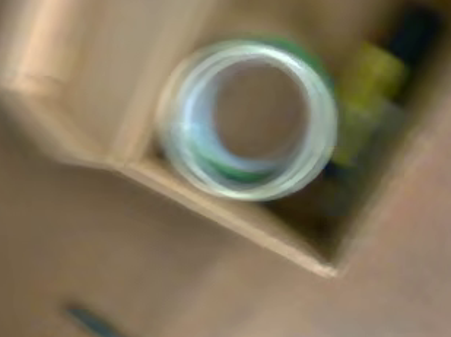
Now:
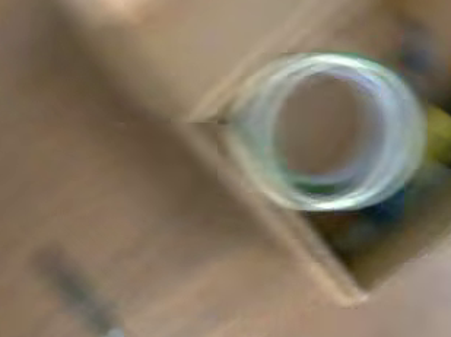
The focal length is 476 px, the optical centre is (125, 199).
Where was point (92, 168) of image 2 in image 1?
[77, 220]
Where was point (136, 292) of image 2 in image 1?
[154, 318]
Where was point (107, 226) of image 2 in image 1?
[107, 267]
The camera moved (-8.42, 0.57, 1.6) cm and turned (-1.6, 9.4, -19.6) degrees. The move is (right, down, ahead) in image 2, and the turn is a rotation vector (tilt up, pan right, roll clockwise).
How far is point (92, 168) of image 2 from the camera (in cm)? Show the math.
Match in image 1: (77, 220)
Lens distortion: small
Without the rotation = (77, 220) rotated by (1.6, -9.4, 19.6) degrees = (-5, 176)
Shift in x = -5 - 92 = -97 px
Pixels from centre = -5 - 125 = -130 px
Depth = (focal length · move right - pixels from centre · move ahead) / shift = (476 · (-8.42) - (-130) · 1.6) / (-97) = (-4007.92 - (-208)) / (-97) = -3799.92 / (-97) = 39.2 cm
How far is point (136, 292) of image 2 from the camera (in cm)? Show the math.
Match in image 1: (154, 318)
Lens distortion: small
Without the rotation = (154, 318) rotated by (1.6, -9.4, 19.6) degrees = (38, 295)
Shift in x = 38 - 136 = -98 px
Pixels from centre = 38 - 125 = -87 px
Depth = (focal length · move right - pixels from centre · move ahead) / shift = (476 · (-8.42) - (-87) · 1.6) / (-98) = (-4007.92 - (-139.2)) / (-98) = -3868.72 / (-98) = 39.5 cm
